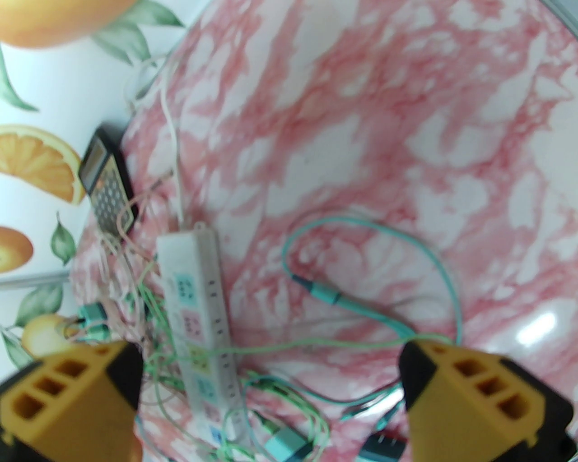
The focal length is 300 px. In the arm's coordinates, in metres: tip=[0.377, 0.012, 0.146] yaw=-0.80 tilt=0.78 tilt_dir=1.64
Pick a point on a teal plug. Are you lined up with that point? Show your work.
Teal plug: pixel (286, 444)
Spot straight below the gripper: (393, 283)
Offset right in the picture ≈ -0.084 m
Offset up in the picture ≈ -0.189 m
Picture right, in the arm's axes = (cos(yaw), sin(yaw)) = (cos(-0.80), sin(-0.80)) = (0.697, -0.717)
Picture up, in the arm's axes = (-sin(yaw), cos(yaw)) = (0.717, 0.697)
Move = offset right × picture right + offset up × picture up = -0.084 × (0.697, -0.717) + (-0.189) × (0.717, 0.697) = (-0.194, -0.072) m
Goal = tip + move = (0.377, 0.012) + (-0.194, -0.072) = (0.183, -0.060) m
Distance to move = √((-0.194)² + (-0.072)²) = 0.207 m
Lined up (within 0.02 m)? 0.207 ≥ 0.02, so no
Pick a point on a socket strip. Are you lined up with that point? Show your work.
Socket strip: pixel (198, 316)
Spot straight below the gripper: (393, 283)
Offset right in the picture ≈ -0.187 m
Offset up in the picture ≈ -0.054 m
Picture right, in the arm's axes = (cos(yaw), sin(yaw)) = (cos(-0.80), sin(-0.80)) = (0.697, -0.717)
Picture up, in the arm's axes = (-sin(yaw), cos(yaw)) = (0.717, 0.697)
Move = offset right × picture right + offset up × picture up = -0.187 × (0.697, -0.717) + (-0.054) × (0.717, 0.697) = (-0.169, 0.096) m
Goal = tip + move = (0.377, 0.012) + (-0.169, 0.096) = (0.208, 0.108) m
Distance to move = √((-0.169)² + 0.096²) = 0.194 m
Lined up (within 0.02 m)? 0.194 ≥ 0.02, so no
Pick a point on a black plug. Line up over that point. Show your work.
Black plug: pixel (384, 447)
Spot straight below the gripper: (393, 283)
Offset right in the picture ≈ 0.017 m, ignoring height (the point only appears left of the landing spot because of the viewpoint)
Offset up in the picture ≈ -0.156 m
Picture right, in the arm's axes = (cos(yaw), sin(yaw)) = (cos(-0.80), sin(-0.80)) = (0.697, -0.717)
Picture up, in the arm's axes = (-sin(yaw), cos(yaw)) = (0.717, 0.697)
Move = offset right × picture right + offset up × picture up = 0.017 × (0.697, -0.717) + (-0.156) × (0.717, 0.697) = (-0.100, -0.121) m
Goal = tip + move = (0.377, 0.012) + (-0.100, -0.121) = (0.277, -0.109) m
Distance to move = √((-0.100)² + (-0.121)²) = 0.157 m
Lined up before moving (within 0.02 m)? 0.157 ≥ 0.02, so no
